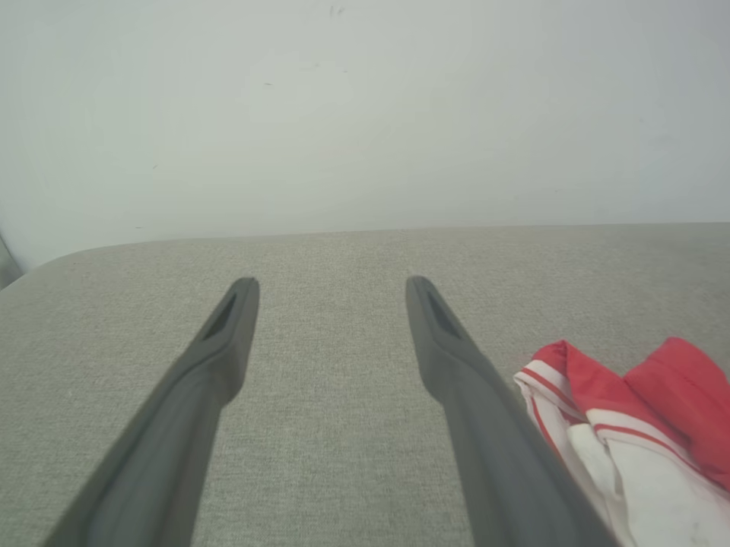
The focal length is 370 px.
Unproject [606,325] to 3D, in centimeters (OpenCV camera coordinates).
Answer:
(19.1, 4.1, 30.0)

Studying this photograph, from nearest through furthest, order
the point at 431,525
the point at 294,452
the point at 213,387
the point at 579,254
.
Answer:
the point at 213,387 < the point at 431,525 < the point at 294,452 < the point at 579,254

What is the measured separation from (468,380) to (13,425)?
30.3 centimetres

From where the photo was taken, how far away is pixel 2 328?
12.58 inches

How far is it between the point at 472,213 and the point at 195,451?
0.665 metres

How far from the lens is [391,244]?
1.431 feet

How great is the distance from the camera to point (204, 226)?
68.0cm

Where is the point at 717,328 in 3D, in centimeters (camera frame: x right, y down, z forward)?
(27.7, 4.4, 29.5)

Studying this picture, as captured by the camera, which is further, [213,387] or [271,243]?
[271,243]

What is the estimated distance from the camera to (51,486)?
0.196 metres

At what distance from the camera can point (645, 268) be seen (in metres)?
0.373

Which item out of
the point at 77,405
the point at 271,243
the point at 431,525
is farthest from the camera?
the point at 271,243

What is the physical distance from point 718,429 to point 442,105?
52.8 cm

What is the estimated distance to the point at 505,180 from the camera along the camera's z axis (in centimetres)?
64.8

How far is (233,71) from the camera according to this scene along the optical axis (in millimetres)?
546

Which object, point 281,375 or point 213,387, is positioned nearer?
point 213,387

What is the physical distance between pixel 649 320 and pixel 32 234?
0.971 meters

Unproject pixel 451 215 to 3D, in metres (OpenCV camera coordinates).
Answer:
(0.157, -0.106, 0.676)

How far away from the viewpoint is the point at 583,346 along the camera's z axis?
0.921ft

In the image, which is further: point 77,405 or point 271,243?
point 271,243

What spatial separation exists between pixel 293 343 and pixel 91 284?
9.95 inches

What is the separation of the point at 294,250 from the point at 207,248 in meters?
0.113

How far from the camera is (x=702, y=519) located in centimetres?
16.6
